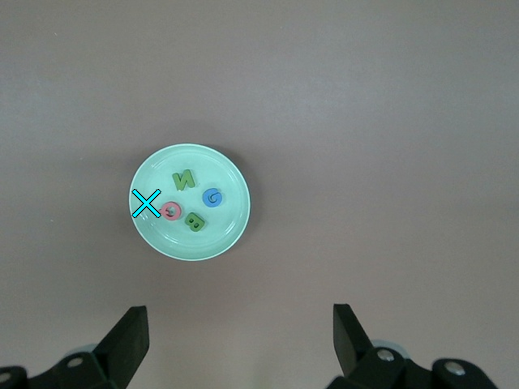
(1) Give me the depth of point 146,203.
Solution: 530 mm.
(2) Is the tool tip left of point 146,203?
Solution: nope
